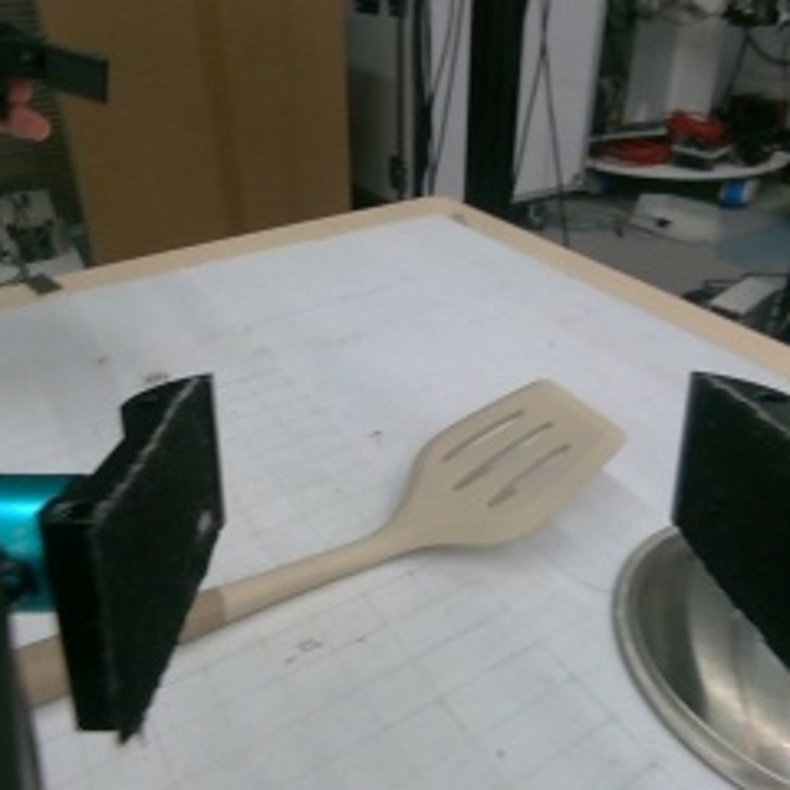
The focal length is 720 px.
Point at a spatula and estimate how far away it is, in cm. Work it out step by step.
Position in the image: (511, 459)
Endpoints: (266, 607), (600, 416)
Span in pixels = √((600 − 266)² + (607 − 416)²) = 385 px
Physical span ≈ 17.4 cm
Distance = focal length × physical span ÷ span in pixels = 720 × 17.4 ÷ 385 = 32.5 cm
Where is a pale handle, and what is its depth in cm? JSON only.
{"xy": [245, 597], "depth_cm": 30.3}
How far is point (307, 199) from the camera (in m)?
2.072
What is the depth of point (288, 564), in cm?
31.7
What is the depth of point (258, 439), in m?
0.405
